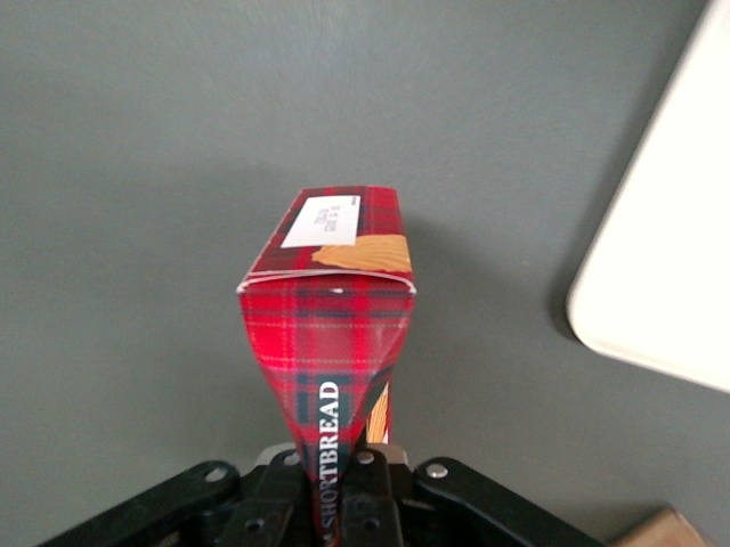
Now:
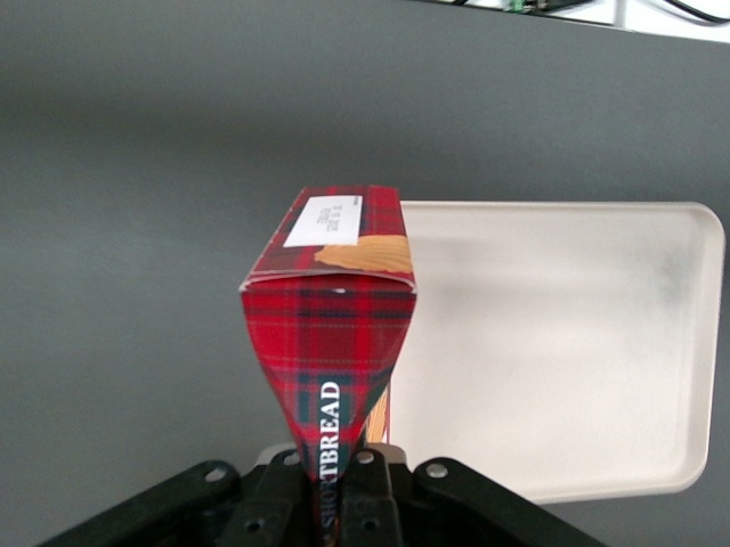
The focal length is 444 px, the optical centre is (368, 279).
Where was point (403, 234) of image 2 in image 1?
moved
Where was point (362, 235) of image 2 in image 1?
moved
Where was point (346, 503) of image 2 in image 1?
on the gripper
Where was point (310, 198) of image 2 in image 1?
moved
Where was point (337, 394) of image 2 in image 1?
moved
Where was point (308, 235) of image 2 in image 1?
moved
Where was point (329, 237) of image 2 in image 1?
moved
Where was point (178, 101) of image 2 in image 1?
out of view
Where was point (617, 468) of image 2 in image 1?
out of view
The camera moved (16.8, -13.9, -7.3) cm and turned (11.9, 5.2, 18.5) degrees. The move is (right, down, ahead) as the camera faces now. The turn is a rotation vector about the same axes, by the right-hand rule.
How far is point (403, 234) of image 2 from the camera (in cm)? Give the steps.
Match in image 1: it moved, so can't triangulate
Depth ≈ 12.5 cm
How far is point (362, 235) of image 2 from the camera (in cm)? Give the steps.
Match in image 1: it moved, so can't triangulate
Depth ≈ 12.1 cm
